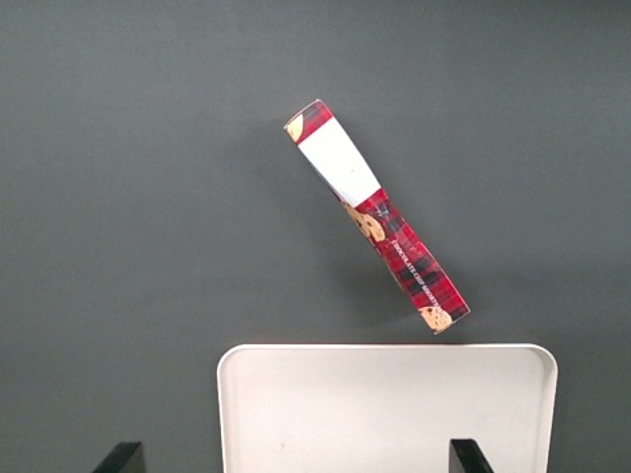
How much is the distance from the tray located at (303, 403) to the spot at (39, 134)? Tell me briefly. About 0.382 meters, straight-line.
Say the depth of the tray located at (303, 403). Tell me briefly. Approximately 0.557 meters.
Say the depth of the spot at (118, 150). Tell me briefly. I'd estimate 0.521 meters.
How far does the camera sit from the spot at (39, 134)? Tell me briefly. 0.522 meters from the camera.
How far is it from the spot at (265, 425) over to the spot at (118, 150)? Tell me briefly. 0.326 meters
What's the range from the camera to the spot at (265, 425)? Tell me briefly. 0.563 meters.
Where along the depth axis is the spot at (154, 320), counting from the camera? Tell me briefly. I'd estimate 0.550 meters.
What's the distance from my viewpoint to the spot at (125, 416)? Tell me briefly. 0.570 meters, roughly.
